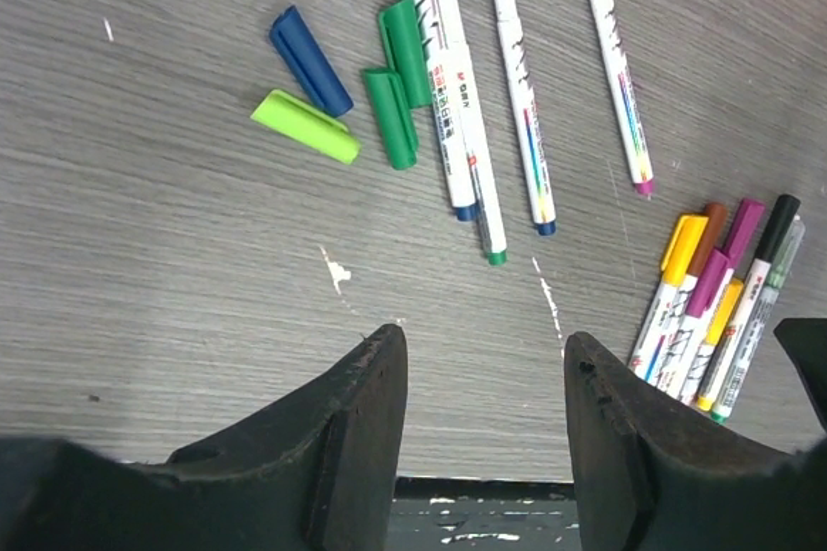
Prompt: how far do the fingers have to go forward to get to the dark pen cap near (787, 203)
[m] Return JSON.
Response: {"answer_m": 0.178}

Prompt: fingertips to the blue pen cap near (299, 48), forward component along the gripper's pointing direction only (m)? Return JSON.
Response: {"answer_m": 0.122}

Prompt: For alignment with the dark pen cap near (787, 203), would you move the gripper left or right? Return JSON.
Response: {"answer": "right"}

Prompt: Estimate how far the blue pen cap near (299, 48) sits to the left or right of the gripper tips. [m] Return JSON. Use signs: + is left.
Response: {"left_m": 0.069}

